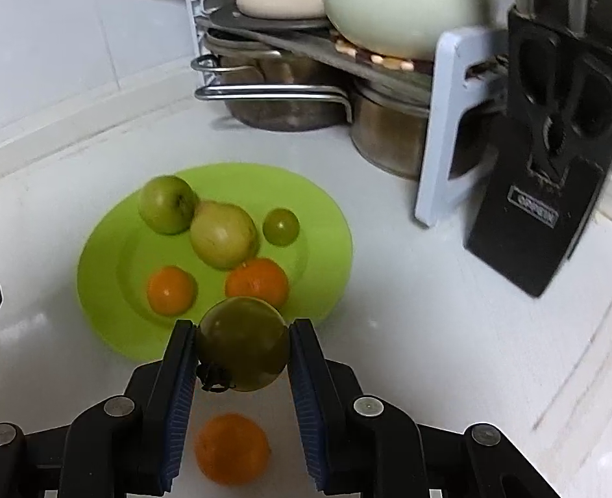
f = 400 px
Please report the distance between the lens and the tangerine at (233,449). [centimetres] The camera is 18.1 centimetres from the tangerine at (233,449).
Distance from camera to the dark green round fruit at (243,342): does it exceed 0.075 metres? Yes.
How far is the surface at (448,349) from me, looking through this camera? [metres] Somewhere near 0.259 metres.
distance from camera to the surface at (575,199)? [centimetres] Depth: 22.8 centimetres.
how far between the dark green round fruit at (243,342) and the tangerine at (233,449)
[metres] Around 0.106 metres, point to point.
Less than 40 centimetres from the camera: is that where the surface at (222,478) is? Yes.
